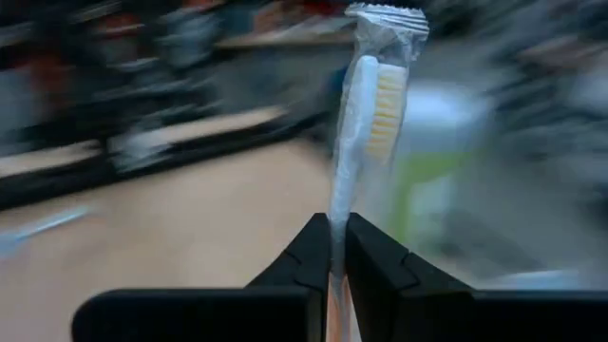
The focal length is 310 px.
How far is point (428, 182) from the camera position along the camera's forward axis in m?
0.31

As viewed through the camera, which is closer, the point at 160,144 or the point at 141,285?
the point at 141,285

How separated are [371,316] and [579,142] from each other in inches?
107.47

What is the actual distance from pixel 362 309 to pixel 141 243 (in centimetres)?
40.6

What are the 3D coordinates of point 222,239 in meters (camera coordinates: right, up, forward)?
(-0.113, -0.093, 0.418)

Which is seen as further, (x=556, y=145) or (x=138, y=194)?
(x=556, y=145)

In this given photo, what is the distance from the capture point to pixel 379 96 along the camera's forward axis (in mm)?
112

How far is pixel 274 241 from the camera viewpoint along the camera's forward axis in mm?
419

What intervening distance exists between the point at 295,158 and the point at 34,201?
426 millimetres

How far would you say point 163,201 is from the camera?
18.89 inches

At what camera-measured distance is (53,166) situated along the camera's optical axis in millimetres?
508

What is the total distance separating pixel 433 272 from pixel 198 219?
0.43 meters

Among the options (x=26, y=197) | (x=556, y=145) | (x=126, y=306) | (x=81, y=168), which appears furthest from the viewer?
(x=556, y=145)

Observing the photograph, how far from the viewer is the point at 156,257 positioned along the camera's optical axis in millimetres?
388

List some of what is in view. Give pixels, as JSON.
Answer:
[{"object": "wrapped toothbrush", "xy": [366, 142]}]

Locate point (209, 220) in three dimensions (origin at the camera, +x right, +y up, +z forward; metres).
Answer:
(-0.141, -0.072, 0.449)

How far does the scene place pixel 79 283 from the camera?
0.35 m

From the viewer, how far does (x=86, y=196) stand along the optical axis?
485 millimetres
